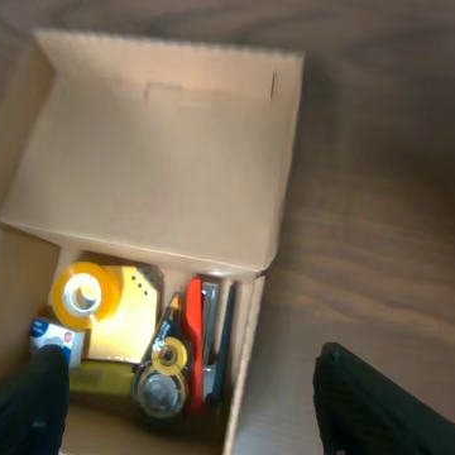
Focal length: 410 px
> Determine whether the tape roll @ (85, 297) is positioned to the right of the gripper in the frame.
No
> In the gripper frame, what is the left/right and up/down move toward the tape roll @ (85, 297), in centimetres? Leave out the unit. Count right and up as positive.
[-8.8, -13.0]
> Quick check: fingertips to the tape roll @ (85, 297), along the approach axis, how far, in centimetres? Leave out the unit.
22.1
